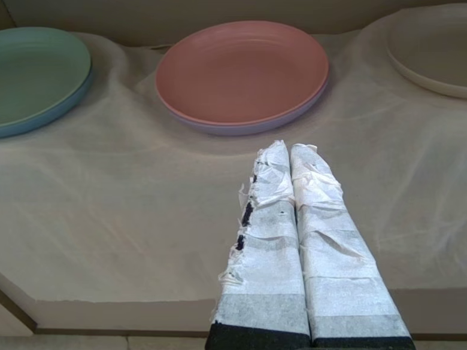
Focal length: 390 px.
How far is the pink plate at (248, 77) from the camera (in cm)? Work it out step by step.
Actual span ~ 19.2 cm
Endpoints: (156, 89), (329, 67)
Span in the image = sqrt((329 - 156)**2 + (89 - 67)**2) = 174 px
Distance from the camera = focal length * actual span / span in the image = 390 * 19.2 / 174 = 43.0 cm
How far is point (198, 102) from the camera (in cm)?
43.4
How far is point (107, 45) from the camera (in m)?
0.547
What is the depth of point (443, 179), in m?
0.401
